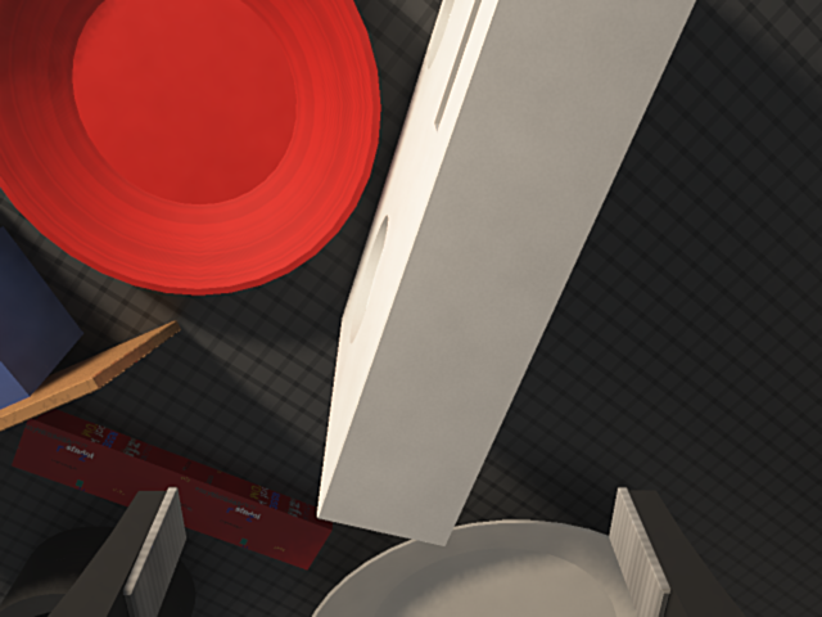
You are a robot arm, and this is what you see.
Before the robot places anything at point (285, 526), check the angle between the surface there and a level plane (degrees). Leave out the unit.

0

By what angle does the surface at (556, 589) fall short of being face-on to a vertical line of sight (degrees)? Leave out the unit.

0

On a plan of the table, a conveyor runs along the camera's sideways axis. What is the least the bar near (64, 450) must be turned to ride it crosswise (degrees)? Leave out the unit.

58

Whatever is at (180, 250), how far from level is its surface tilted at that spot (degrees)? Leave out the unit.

34

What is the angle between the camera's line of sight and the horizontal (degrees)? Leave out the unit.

64

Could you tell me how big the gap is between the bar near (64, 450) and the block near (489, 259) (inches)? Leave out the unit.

4.6

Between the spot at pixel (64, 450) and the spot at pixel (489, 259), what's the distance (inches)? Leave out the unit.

11.0

